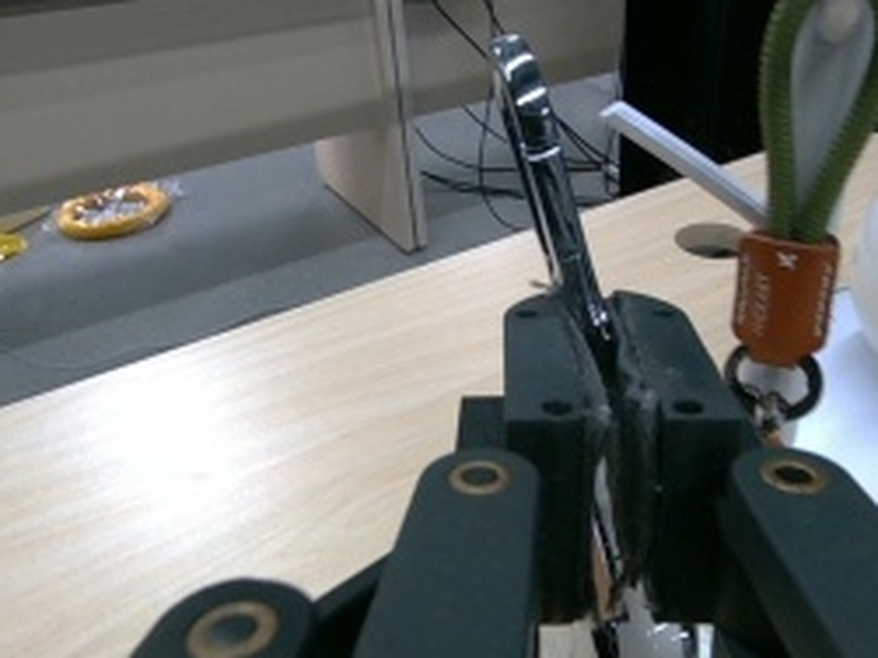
the brown tag, width
It's about 0.024m across.
